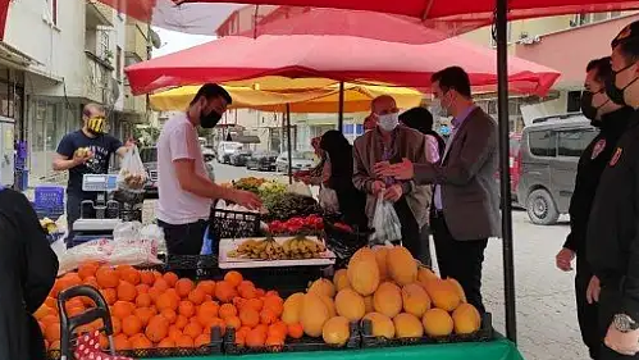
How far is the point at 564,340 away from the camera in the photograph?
6032 mm

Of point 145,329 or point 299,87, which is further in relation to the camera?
point 299,87

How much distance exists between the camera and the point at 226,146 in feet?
167

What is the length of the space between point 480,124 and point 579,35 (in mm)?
19235

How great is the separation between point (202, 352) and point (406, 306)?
0.98 m

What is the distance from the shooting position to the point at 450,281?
11.2 feet

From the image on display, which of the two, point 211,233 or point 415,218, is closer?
point 211,233

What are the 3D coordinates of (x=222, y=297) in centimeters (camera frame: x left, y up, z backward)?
(52, -63, -347)

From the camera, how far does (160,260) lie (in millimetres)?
4439

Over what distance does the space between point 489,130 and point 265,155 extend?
1477 inches

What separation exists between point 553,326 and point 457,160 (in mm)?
2663

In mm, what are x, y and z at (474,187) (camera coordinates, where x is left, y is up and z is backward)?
(-1140, -56, -4874)

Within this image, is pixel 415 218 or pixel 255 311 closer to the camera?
pixel 255 311

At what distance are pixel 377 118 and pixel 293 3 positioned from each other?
236cm

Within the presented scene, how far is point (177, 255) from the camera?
15.7ft

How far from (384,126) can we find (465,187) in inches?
59.0

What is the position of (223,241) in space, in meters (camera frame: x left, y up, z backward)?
(0.70, -0.44, -4.72)

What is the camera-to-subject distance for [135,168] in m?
7.35

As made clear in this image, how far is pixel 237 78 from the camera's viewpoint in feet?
20.7

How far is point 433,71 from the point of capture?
6262 millimetres

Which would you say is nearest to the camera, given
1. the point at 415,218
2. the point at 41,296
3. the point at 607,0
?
the point at 41,296

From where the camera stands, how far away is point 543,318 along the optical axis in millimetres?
6788

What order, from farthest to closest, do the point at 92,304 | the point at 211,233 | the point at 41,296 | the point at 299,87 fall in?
the point at 299,87 > the point at 211,233 > the point at 92,304 > the point at 41,296
